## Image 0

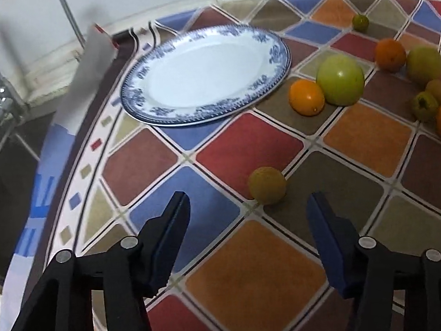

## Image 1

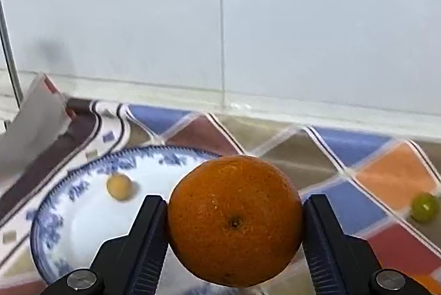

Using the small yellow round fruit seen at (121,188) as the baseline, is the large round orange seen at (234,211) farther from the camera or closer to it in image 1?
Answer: closer
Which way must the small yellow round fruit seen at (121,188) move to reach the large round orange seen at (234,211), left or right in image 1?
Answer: right
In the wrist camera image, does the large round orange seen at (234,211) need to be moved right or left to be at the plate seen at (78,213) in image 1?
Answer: left
